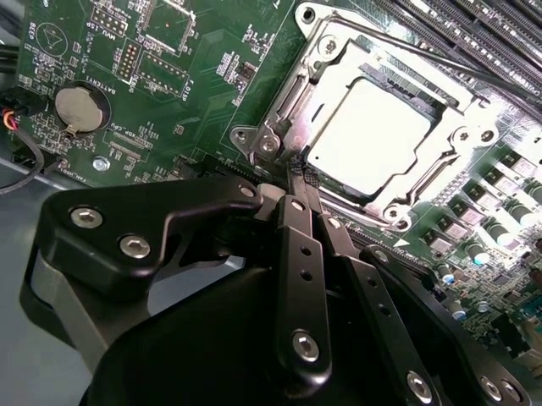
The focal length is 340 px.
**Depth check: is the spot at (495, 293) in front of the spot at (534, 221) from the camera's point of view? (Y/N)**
N

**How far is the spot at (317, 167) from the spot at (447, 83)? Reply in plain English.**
I'd say 63 mm.

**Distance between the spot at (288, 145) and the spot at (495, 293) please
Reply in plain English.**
About 158 mm, straight-line.

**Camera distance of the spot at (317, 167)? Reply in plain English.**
I'd estimate 150 mm.

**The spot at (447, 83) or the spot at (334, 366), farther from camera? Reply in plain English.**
Probably the spot at (447, 83).

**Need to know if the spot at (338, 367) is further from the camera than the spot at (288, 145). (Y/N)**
N

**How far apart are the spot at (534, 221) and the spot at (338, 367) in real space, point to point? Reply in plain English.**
It comes to 158 mm.

